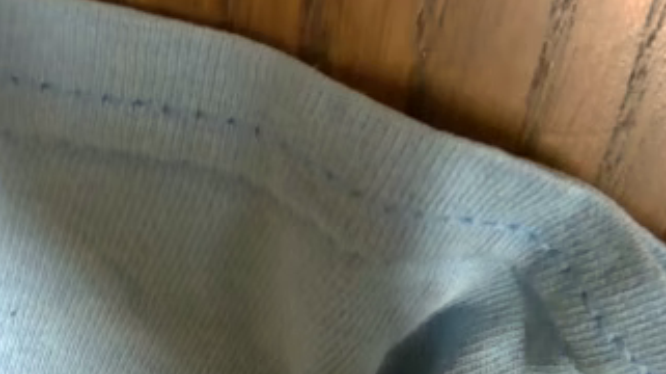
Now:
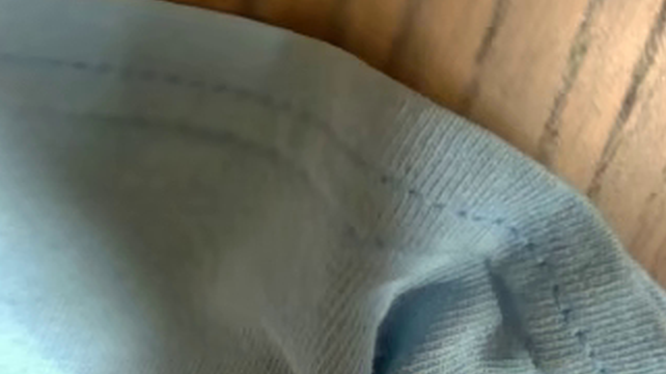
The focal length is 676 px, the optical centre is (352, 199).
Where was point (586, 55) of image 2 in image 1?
out of view
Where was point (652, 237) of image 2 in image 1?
out of view
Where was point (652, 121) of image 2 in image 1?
out of view
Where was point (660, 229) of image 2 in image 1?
out of view
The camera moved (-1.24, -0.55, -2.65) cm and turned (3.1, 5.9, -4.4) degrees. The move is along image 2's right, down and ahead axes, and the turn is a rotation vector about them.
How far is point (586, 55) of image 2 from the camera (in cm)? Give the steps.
Match in image 1: out of view, so can't triangulate
Depth ≈ 8.9 cm
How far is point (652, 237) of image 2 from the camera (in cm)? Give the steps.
Match in image 1: out of view, so can't triangulate
Depth ≈ 10.3 cm
